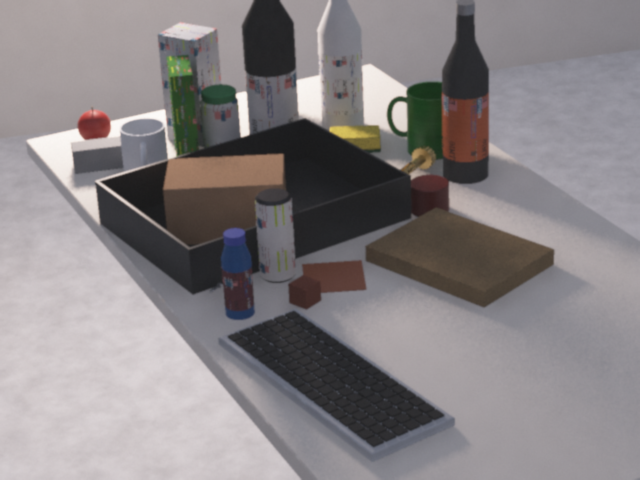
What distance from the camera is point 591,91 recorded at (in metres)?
5.184

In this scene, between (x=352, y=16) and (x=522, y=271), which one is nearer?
(x=522, y=271)

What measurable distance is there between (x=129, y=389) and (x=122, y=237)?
4.051 feet

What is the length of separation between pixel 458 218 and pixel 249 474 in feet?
3.617

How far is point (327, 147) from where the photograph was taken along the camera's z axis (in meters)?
2.717

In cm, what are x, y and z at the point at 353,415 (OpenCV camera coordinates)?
(4.2, 22.1, 204.4)

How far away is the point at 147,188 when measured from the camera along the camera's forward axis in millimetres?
2625

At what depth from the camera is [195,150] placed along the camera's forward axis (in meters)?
2.751

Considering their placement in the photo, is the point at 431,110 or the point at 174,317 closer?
the point at 174,317

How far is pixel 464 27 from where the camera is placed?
2572 mm

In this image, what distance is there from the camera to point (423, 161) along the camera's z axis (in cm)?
271.3

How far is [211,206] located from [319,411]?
0.528 meters

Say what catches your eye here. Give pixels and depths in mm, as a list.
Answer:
- jar [219,114]: 2743 mm

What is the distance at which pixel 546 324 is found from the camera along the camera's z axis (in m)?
2.257

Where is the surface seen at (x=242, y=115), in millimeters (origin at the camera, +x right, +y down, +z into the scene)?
(-142, -229, 2975)

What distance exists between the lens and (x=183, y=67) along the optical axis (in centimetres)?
272.1

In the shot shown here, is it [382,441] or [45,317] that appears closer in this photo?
[382,441]

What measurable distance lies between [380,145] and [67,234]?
1.833 meters
